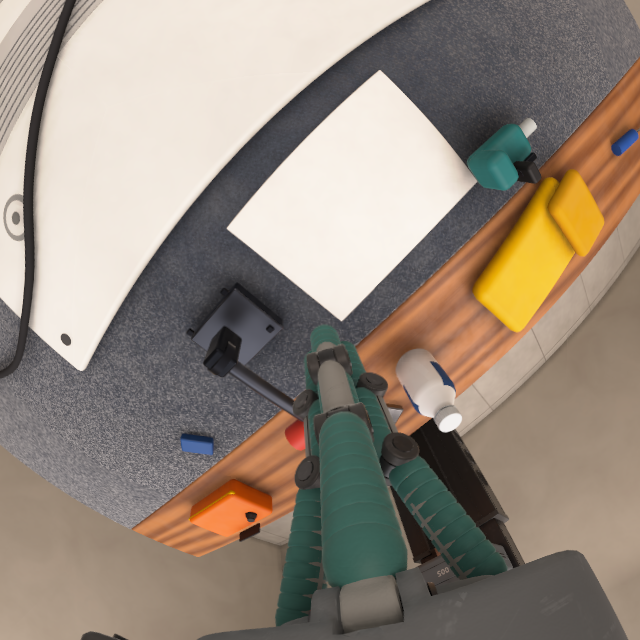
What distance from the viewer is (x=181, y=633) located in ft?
3.311

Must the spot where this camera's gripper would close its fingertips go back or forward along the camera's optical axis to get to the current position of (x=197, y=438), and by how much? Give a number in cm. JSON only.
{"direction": "forward", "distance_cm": 32.4}

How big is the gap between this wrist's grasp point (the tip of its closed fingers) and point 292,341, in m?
0.277

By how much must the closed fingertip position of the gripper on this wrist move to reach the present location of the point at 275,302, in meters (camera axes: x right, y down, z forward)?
(-0.065, -0.045, 0.244)

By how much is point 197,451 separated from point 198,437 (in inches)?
1.15

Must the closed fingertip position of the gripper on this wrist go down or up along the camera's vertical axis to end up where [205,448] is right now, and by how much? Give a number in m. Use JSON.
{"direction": "down", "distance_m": 0.206}

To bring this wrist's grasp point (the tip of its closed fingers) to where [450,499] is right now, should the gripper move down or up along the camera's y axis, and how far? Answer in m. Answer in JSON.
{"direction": "down", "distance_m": 0.040}

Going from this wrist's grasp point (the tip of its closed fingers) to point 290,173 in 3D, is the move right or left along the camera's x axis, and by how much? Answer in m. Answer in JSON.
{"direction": "left", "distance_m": 0.041}

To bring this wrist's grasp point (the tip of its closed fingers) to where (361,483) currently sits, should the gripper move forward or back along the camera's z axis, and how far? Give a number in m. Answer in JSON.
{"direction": "back", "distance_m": 0.114}

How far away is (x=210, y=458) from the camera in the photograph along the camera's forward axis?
1.766 ft

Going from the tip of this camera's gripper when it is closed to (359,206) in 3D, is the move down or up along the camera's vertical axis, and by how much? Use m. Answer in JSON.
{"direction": "up", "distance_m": 0.162}

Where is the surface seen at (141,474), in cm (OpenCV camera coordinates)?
(-38.5, 33.3, 54.8)

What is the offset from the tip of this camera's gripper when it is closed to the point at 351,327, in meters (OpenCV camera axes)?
(0.039, -0.011, 0.274)

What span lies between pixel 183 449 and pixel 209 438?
57 mm

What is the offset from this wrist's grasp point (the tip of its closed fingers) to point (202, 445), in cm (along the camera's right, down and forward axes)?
(-21.2, 19.9, 32.2)

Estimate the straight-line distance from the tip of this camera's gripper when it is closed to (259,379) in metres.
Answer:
0.199

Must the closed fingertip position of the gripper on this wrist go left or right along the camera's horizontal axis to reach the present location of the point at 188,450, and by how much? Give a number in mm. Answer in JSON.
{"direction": "left", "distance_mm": 242}

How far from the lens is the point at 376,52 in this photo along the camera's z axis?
0.943 ft

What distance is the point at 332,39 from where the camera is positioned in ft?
0.855

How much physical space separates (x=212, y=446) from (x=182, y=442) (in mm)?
55
